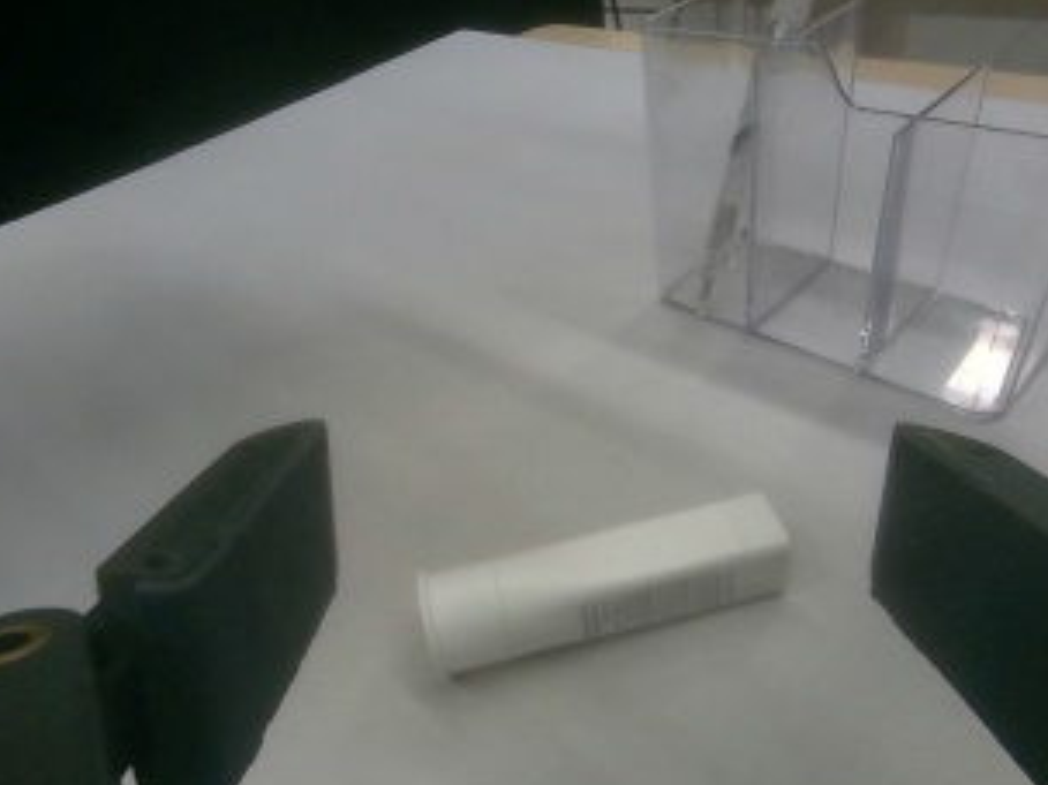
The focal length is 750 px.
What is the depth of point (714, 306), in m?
0.275
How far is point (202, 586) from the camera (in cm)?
6.3
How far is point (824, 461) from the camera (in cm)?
22.1
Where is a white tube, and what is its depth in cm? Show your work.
Pixel: (655, 572)
Edges: (428, 627), (787, 539)
Size in pixels = √((787 - 428)² + (627 - 539)²) = 370 px
Real size ≈ 8.7 cm
Depth = focal length · real size / size in pixels = 750 · 8.7 / 370 = 17.6 cm
